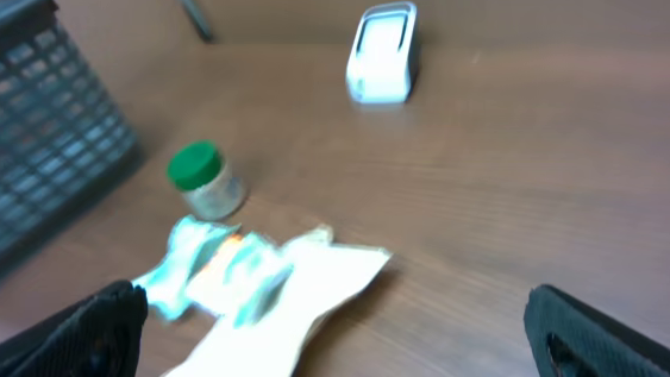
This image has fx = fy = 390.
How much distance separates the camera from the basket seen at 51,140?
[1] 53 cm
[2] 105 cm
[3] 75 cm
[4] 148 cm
1
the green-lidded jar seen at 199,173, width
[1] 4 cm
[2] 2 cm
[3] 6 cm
3
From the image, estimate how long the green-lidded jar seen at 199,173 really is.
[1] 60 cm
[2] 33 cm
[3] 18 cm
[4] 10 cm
4
